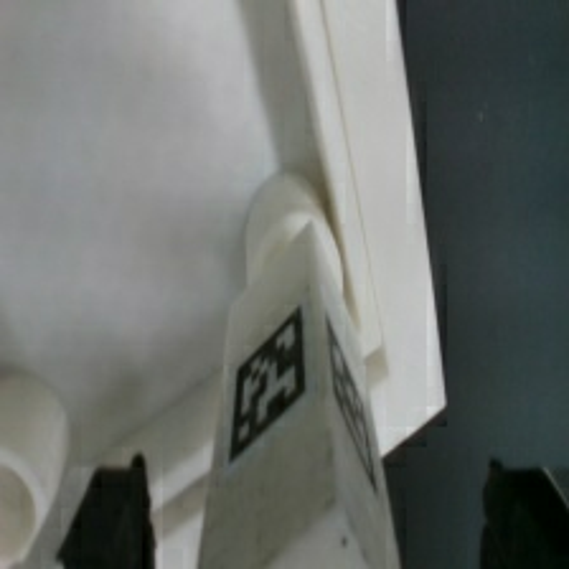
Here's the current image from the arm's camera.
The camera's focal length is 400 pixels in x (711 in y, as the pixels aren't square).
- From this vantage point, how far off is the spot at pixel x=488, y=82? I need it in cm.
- The distance from the camera to the spot at pixel x=488, y=82 is 15.9 centimetres.
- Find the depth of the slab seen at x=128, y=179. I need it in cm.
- From where the picture was taken, the slab seen at x=128, y=179 is about 14.2 centimetres away.
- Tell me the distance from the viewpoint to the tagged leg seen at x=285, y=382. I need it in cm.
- The tagged leg seen at x=285, y=382 lies at roughly 8.8 centimetres from the camera.
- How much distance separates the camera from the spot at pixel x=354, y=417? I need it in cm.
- Measured from the camera, the spot at pixel x=354, y=417 is 9.3 centimetres away.
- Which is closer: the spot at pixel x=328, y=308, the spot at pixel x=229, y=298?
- Of the spot at pixel x=328, y=308 and the spot at pixel x=229, y=298, the shallower in depth is the spot at pixel x=328, y=308.
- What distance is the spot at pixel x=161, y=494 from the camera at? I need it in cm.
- The spot at pixel x=161, y=494 has a depth from the camera of 15.8 centimetres.
